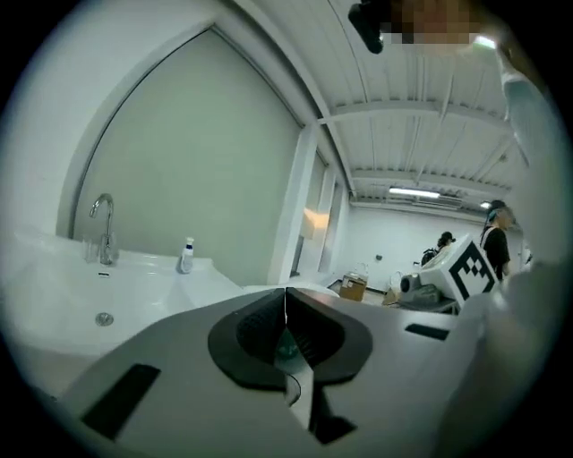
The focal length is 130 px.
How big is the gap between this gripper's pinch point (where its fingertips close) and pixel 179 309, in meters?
0.372

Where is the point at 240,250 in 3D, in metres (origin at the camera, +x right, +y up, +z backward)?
(-0.352, -0.190, -1.038)

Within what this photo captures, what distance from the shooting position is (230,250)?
3.153ft

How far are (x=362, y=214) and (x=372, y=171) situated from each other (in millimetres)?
1464

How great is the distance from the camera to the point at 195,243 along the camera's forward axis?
73.9cm

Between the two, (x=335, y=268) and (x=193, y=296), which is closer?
(x=193, y=296)

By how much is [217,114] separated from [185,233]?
0.787 m

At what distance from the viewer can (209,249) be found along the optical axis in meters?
0.819

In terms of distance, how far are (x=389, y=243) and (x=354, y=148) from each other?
2.701m

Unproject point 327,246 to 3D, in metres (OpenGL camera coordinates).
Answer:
(0.883, -0.401, -2.713)

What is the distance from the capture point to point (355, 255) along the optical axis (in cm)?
347.4

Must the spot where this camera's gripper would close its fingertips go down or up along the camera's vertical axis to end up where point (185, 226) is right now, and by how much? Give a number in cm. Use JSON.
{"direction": "up", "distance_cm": 5.6}

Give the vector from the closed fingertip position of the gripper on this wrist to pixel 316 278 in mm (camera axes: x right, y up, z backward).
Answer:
(540, -836, -2099)

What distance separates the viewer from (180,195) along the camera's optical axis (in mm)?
629

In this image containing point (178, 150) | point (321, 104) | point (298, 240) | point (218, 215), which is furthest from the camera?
point (298, 240)

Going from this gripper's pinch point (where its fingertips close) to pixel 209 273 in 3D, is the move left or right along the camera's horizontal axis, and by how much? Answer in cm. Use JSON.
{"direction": "left", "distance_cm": 37.3}

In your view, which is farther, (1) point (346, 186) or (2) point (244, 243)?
(1) point (346, 186)

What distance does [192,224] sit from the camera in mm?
712

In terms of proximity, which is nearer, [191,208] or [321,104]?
[191,208]

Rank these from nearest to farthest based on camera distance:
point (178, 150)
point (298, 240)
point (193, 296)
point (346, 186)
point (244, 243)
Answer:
point (193, 296) < point (178, 150) < point (244, 243) < point (298, 240) < point (346, 186)

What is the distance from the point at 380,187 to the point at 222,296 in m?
3.806

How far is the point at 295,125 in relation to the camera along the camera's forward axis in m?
1.371

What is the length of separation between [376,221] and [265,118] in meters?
3.737

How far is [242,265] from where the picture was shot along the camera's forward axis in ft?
3.502

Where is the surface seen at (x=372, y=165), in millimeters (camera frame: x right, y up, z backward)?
(1759, 1255, -2306)

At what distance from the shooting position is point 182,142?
1.859 feet

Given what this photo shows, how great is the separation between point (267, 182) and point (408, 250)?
13.112 feet
